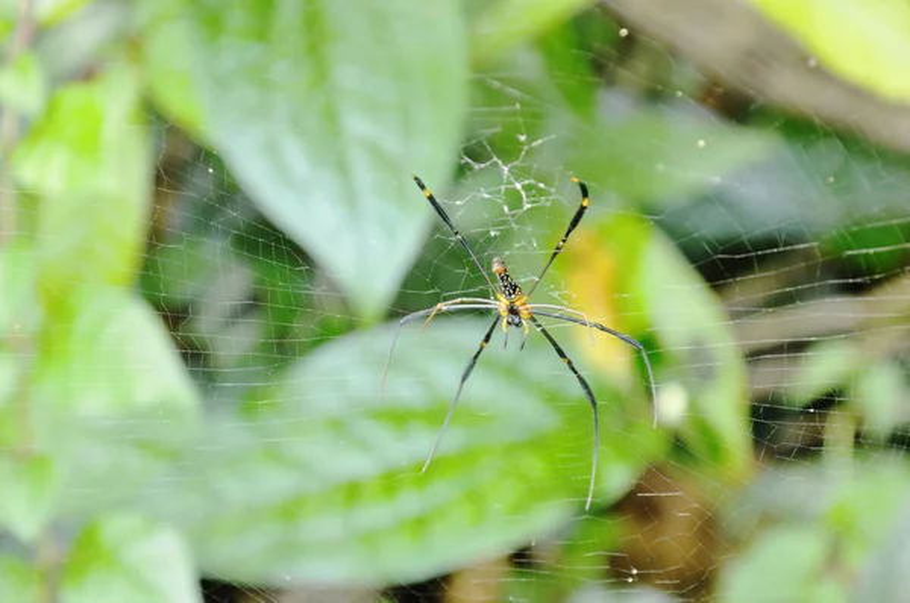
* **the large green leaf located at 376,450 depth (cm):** 42.4
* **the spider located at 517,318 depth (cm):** 50.0
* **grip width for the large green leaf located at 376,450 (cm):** 7.8
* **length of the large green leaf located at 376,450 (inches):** 6.1
